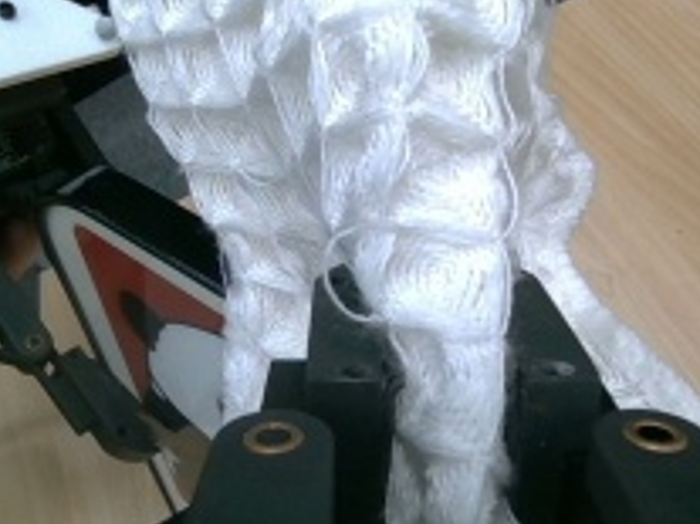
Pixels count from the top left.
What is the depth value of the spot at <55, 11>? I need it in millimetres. Estimated at 187 mm.
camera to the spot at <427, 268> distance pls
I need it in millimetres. 83 mm from the camera.
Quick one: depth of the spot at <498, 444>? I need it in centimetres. I'd say 8.1 cm.
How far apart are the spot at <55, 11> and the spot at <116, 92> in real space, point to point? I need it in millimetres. I'd say 1330 mm.
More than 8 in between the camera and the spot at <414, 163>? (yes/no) No
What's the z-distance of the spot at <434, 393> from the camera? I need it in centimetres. Estimated at 8.1 cm.
